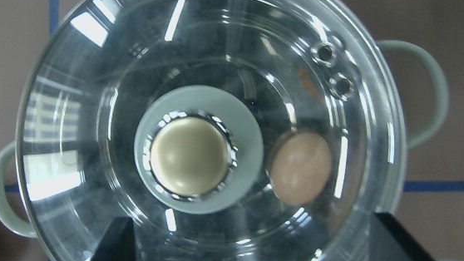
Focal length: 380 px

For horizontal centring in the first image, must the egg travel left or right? Left.
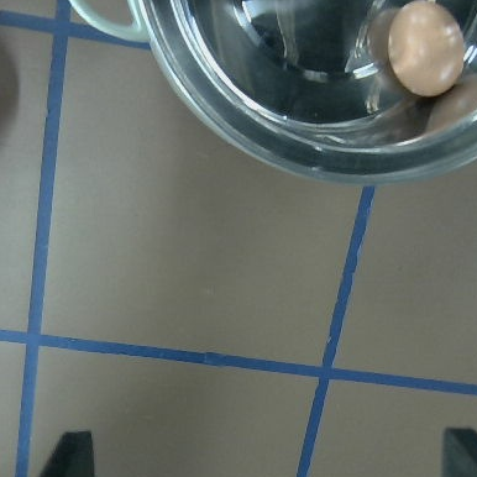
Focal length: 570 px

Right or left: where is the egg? Right.
